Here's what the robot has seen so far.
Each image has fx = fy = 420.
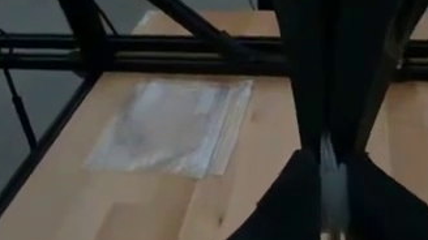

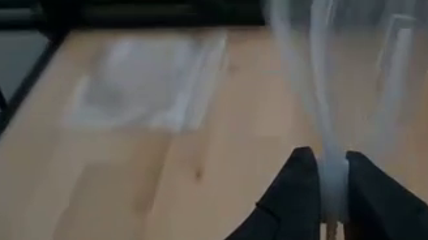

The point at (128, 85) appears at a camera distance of 0.542 meters.
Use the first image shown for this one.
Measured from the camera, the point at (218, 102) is 0.577 meters away.
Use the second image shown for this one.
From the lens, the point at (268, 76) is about 0.509 meters away.
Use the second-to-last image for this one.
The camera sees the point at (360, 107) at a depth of 0.104 meters.
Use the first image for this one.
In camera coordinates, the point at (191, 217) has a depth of 0.457 meters.
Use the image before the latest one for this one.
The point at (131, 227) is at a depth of 0.460 meters.
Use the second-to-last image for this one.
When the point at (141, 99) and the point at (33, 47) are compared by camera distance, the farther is the point at (33, 47).
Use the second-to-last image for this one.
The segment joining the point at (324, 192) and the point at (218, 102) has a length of 0.491 meters.
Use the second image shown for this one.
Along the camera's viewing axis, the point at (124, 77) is 0.553 meters out.
